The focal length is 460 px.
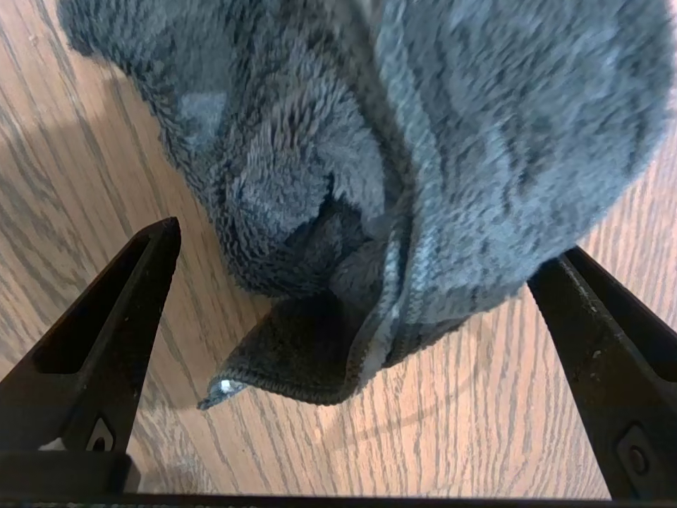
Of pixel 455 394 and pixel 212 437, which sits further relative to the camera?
pixel 455 394

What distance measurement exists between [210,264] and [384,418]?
0.382ft

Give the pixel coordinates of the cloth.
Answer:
(427, 142)

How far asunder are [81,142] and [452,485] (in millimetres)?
250

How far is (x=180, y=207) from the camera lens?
0.140 metres

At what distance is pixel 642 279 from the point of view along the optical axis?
0.213 meters

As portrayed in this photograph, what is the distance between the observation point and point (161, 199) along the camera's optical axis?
13.8 cm

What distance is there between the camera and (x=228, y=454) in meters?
0.200

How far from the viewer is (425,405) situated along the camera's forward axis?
0.219m

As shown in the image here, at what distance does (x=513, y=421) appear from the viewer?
0.242 m

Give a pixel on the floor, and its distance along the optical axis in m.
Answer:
(427, 437), 0.230 m

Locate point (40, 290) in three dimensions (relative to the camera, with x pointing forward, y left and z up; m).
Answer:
(0.141, 0.097, -0.012)

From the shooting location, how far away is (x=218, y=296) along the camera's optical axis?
159 millimetres

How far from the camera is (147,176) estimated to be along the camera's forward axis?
133 millimetres

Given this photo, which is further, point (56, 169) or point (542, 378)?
point (542, 378)

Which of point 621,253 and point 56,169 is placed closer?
point 56,169

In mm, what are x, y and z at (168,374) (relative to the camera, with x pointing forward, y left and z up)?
(170, 66, -46)

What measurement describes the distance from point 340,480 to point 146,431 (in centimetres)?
10.2

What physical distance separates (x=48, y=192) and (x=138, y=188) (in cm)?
2.5
